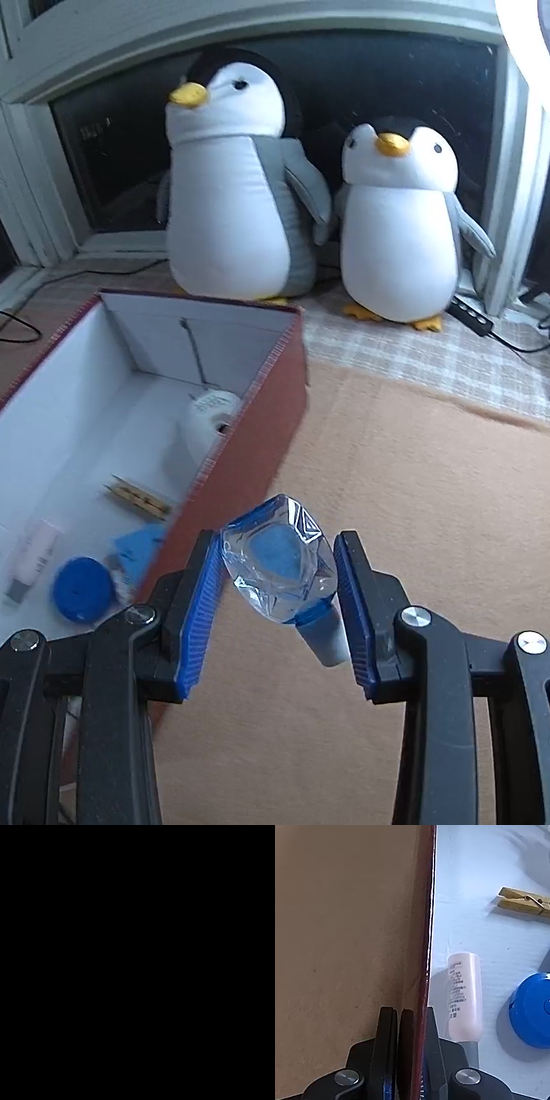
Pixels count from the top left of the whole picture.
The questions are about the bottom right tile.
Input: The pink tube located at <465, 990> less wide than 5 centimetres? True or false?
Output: True.
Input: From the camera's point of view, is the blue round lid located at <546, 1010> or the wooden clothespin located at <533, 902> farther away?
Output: the wooden clothespin
